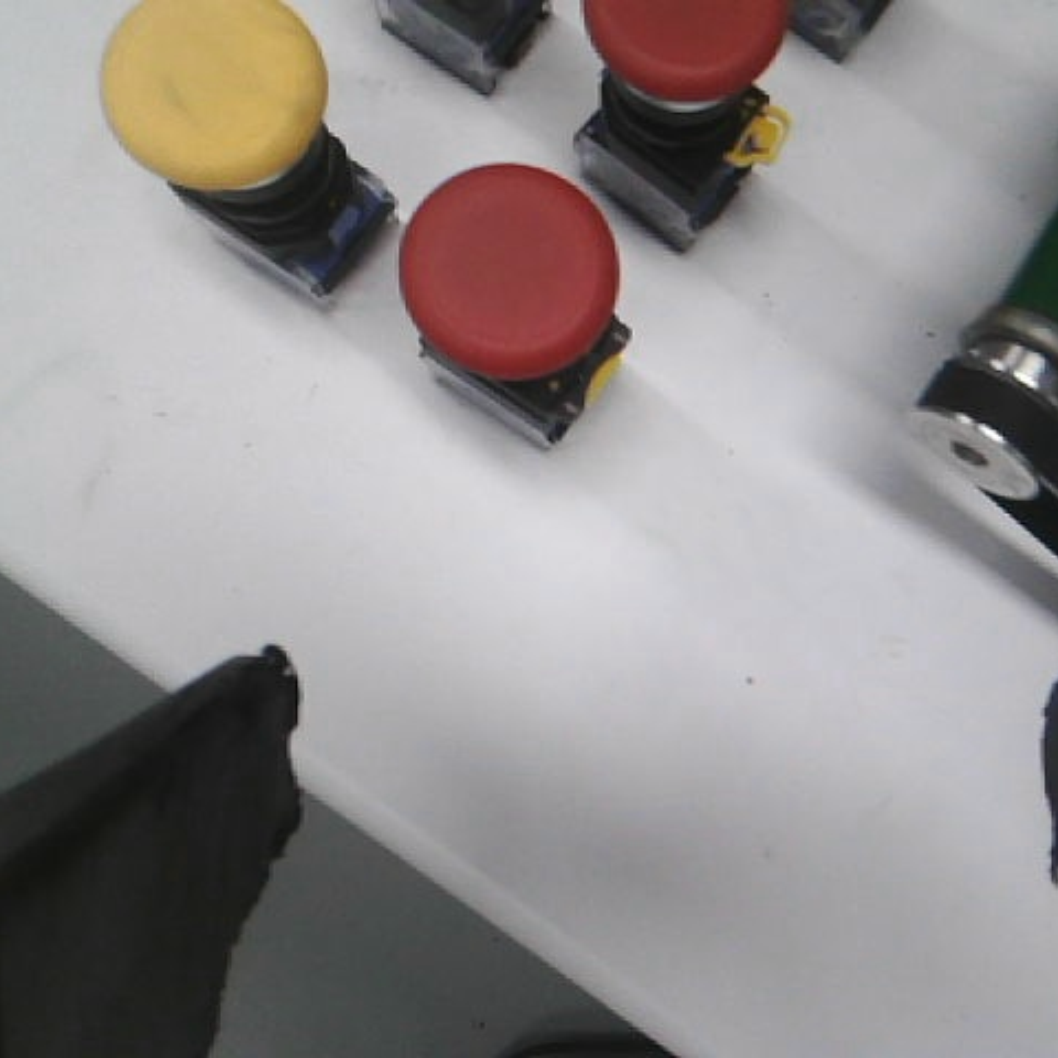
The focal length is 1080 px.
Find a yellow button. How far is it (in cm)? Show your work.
Location: (212, 82)
Opposite edges: (102, 95), (325, 95)
Size in pixels = 325 - 102 = 223 px
Real size ≈ 3.7 cm
Depth = focal length · real size / size in pixels = 1080 · 3.7 / 223 = 17.9 cm
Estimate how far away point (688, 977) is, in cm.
24.3
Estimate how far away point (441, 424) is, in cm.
25.5
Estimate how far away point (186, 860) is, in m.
0.08
